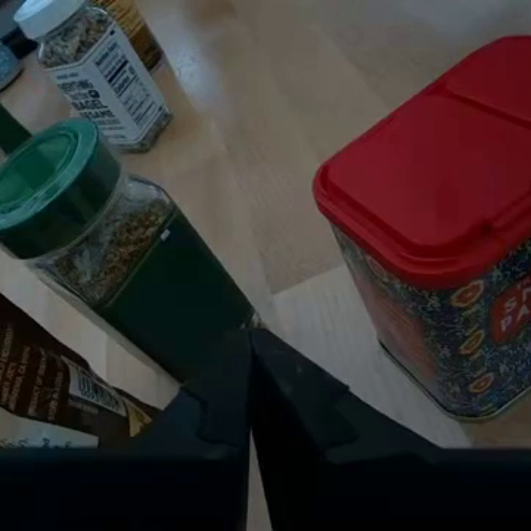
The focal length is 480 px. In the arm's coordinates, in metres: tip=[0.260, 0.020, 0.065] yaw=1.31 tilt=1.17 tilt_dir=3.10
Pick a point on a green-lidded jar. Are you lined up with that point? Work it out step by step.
Green-lidded jar: pixel (83, 219)
Where the gripper would land, going straight down: (336, 457)
Offset right in the image: about -0.034 m
Offset up in the image: about 0.035 m
Image right, in the arm's axes = (cos(yaw), sin(yaw)) = (cos(1.31), sin(1.31)) = (0.258, 0.966)
Image up, in the arm's axes = (-sin(yaw), cos(yaw)) = (-0.966, 0.258)
Move = offset right * image right + offset up * image up = -0.034 * (0.258, 0.966) + 0.035 * (-0.966, 0.258) = (-0.043, -0.024) m
Goal = tip + move = (0.260, 0.020) + (-0.043, -0.024) = (0.217, -0.004) m
Length of the move = sqrt((-0.043)^2 + (-0.024)^2) = 0.049 m
Lined up (within 0.02 m)? 0.049 >= 0.02, so no
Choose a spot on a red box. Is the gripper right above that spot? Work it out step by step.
Red box: pixel (488, 196)
Where the gripper would land, going straight down: (336, 457)
Offset right in the image: about 0.055 m
Offset up in the image: about 0.012 m
Image right, in the arm's axes = (cos(yaw), sin(yaw)) = (cos(1.31), sin(1.31)) = (0.258, 0.966)
Image up, in the arm's axes = (-sin(yaw), cos(yaw)) = (-0.966, 0.258)
Move = offset right * image right + offset up * image up = 0.055 * (0.258, 0.966) + 0.012 * (-0.966, 0.258) = (0.003, 0.056) m
Goal = tip + move = (0.260, 0.020) + (0.003, 0.056) = (0.263, 0.076) m
Length of the move = sqrt(0.003^2 + 0.056^2) = 0.056 m
Lined up (within 0.02 m)? 0.056 >= 0.02, so no
